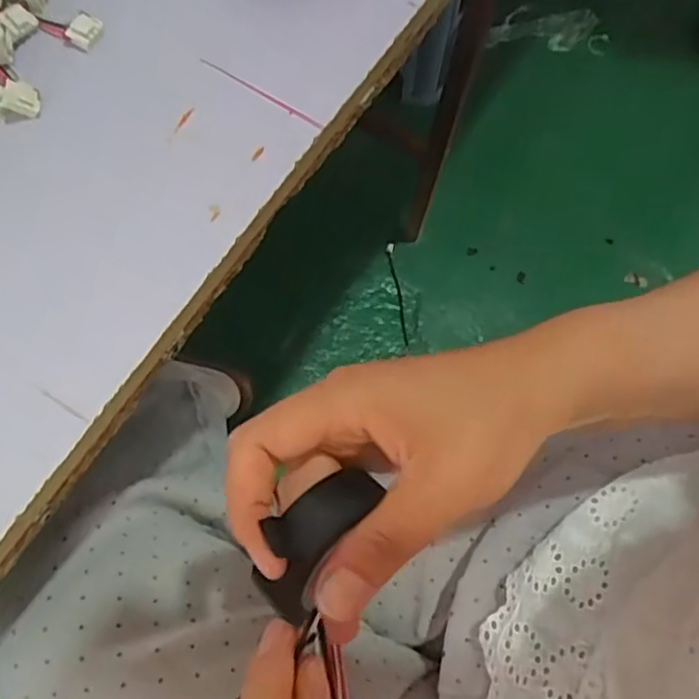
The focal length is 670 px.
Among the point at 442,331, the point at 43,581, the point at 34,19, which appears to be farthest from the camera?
the point at 442,331

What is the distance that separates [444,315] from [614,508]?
2.773 ft

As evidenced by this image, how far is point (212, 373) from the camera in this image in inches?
32.15

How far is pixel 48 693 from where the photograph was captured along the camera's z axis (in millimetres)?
371

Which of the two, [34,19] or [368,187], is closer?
[34,19]

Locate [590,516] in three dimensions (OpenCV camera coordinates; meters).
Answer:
(0.140, 0.097, 0.399)

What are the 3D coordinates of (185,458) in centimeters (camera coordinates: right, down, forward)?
(-13.1, 8.7, 53.5)

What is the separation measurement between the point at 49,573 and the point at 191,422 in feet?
0.76

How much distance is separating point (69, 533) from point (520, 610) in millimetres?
272

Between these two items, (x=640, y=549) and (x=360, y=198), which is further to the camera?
(x=360, y=198)

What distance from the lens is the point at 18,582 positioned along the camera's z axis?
0.40m

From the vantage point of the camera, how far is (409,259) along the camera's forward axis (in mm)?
1238

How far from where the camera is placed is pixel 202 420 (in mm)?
635

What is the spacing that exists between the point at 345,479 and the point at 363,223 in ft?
3.49

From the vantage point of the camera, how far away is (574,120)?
5.040 feet

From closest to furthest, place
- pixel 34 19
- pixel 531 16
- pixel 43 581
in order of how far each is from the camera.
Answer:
pixel 34 19 < pixel 43 581 < pixel 531 16

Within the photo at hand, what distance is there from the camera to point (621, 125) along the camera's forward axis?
153.7cm

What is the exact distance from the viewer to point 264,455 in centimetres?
23.6

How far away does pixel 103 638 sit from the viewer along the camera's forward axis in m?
0.38

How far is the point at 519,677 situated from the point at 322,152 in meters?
0.30

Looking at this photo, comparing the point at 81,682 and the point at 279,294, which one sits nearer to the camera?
the point at 81,682

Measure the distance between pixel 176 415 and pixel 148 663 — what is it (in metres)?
0.27

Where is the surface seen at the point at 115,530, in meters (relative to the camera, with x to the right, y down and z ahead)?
(-0.150, 0.116, 0.432)
